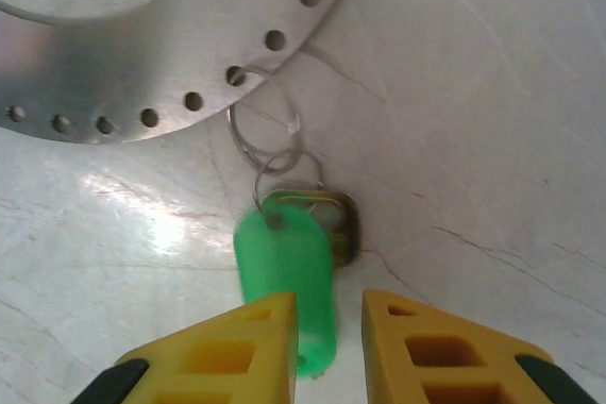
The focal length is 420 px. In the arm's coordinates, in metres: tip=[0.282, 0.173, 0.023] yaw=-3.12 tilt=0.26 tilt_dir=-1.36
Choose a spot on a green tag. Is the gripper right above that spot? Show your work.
Green tag: at (287, 256)
Spot straight below the gripper: (328, 305)
Offset right in the image ≈ -0.010 m
Offset up in the image ≈ 0.011 m
Image right, in the arm's axes = (cos(yaw), sin(yaw)) = (cos(-3.12), sin(-3.12)) = (-1.000, -0.022)
Image up, in the arm's axes = (-sin(yaw), cos(yaw)) = (0.022, -1.000)
Move = offset right · image right + offset up · image up = -0.010 · (-1.000, -0.022) + 0.011 · (0.022, -1.000) = (0.010, -0.011) m
New position = tip + move = (0.282, 0.173) + (0.010, -0.011) = (0.292, 0.162) m
Distance to move = √(0.010² + (-0.011)²) = 0.015 m
Lined up (within 0.02 m)? 0.015 < 0.02, so yes
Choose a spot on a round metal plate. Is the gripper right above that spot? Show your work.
Round metal plate: at (136, 76)
Spot straight below the gripper: (328, 305)
Offset right in the image ≈ -0.044 m
Offset up in the image ≈ 0.053 m
Image right, in the arm's axes = (cos(yaw), sin(yaw)) = (cos(-3.12), sin(-3.12)) = (-1.000, -0.022)
Image up, in the arm's axes = (-sin(yaw), cos(yaw)) = (0.022, -1.000)
Move = offset right · image right + offset up · image up = -0.044 · (-1.000, -0.022) + 0.053 · (0.022, -1.000) = (0.045, -0.052) m
New position = tip + move = (0.282, 0.173) + (0.045, -0.052) = (0.327, 0.121) m
Distance to move = √(0.045² + (-0.052)²) = 0.069 m
Lined up (within 0.02 m)? 0.069 ≥ 0.02, so no
